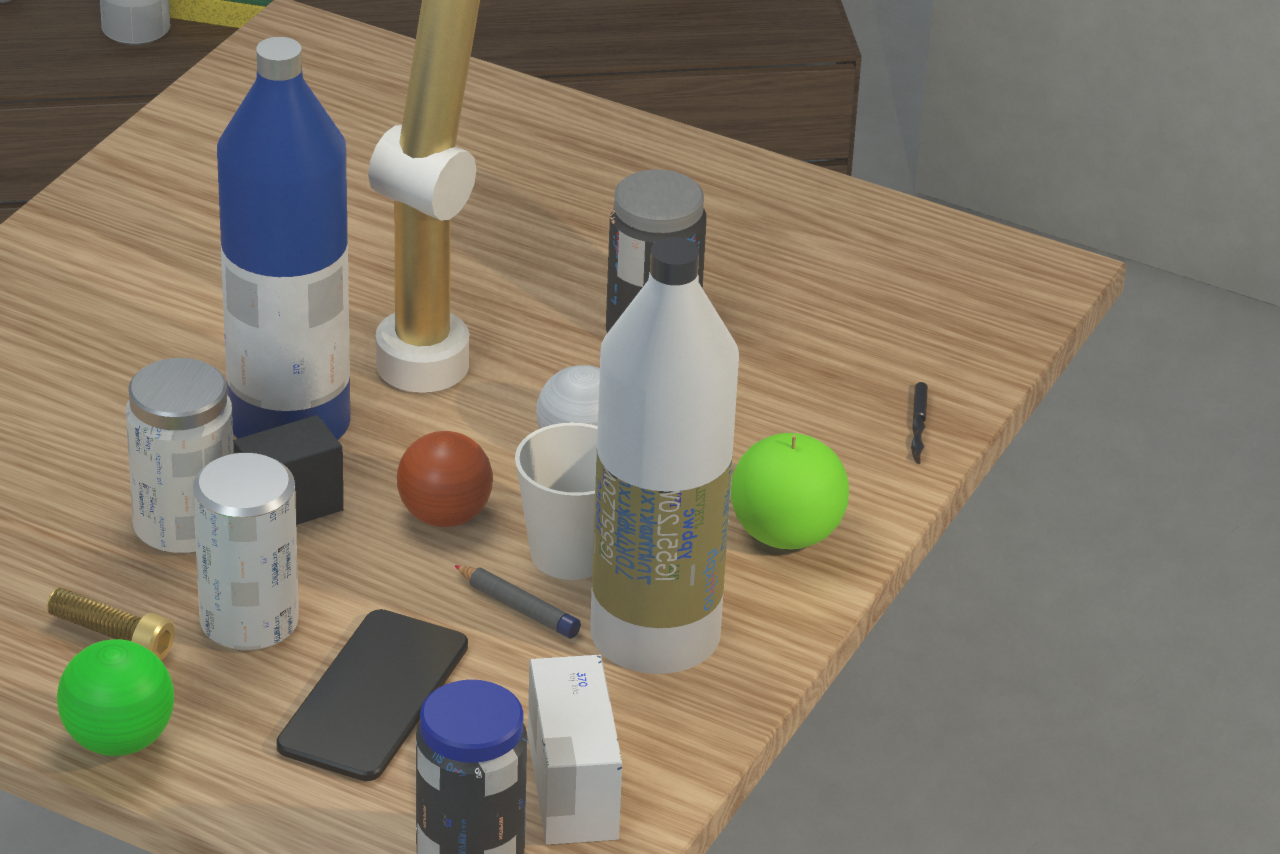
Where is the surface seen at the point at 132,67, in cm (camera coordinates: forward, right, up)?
(350.4, -49.4, 35.0)

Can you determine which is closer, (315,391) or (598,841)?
(598,841)

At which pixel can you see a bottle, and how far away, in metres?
[663, 471], 2.287 metres

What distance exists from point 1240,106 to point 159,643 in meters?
2.07

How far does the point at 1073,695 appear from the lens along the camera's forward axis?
12.113 feet

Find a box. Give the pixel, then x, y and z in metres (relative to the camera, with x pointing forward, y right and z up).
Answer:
(574, 749), at (2.232, -0.041, -0.200)

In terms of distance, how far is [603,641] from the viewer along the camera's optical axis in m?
2.40

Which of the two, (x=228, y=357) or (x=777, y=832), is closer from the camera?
(x=228, y=357)

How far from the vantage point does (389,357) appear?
8.571 feet

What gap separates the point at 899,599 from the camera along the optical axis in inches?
149.73

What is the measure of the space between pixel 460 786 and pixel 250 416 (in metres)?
0.47

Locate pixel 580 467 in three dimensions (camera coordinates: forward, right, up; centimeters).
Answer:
(248.1, -4.1, -2.8)

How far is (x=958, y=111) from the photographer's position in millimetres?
4317

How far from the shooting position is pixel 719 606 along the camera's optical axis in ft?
7.85

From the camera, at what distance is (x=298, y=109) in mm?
2417

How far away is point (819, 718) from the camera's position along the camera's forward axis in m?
3.65

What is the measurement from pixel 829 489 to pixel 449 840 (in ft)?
1.36

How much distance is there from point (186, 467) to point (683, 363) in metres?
0.38
